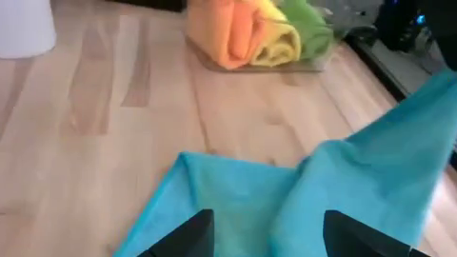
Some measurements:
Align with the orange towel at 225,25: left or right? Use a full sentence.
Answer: The side of the gripper that the orange towel at 225,25 is on is the left.
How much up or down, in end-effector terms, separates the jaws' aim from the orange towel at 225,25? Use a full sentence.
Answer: Viewed through the wrist-mounted camera, the orange towel at 225,25 is displaced vertically from the gripper's boresight by 3.6 in up.
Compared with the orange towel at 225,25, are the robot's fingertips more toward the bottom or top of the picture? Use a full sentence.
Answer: The robot's fingertips are nearer the bottom of the picture than the orange towel at 225,25.
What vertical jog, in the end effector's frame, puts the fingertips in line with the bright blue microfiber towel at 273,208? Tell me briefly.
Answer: Move the gripper 3.3 in down.
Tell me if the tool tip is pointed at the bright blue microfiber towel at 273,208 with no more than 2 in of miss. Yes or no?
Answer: No
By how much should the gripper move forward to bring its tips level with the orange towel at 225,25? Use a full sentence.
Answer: The forward distance from the fingertips along the tool axis to the orange towel at 225,25 is 13.6 in.
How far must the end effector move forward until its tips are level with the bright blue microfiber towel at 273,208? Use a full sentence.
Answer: Projected onto the approach axis, the distance from the fingertips to the bright blue microfiber towel at 273,208 comes to 6.6 in.
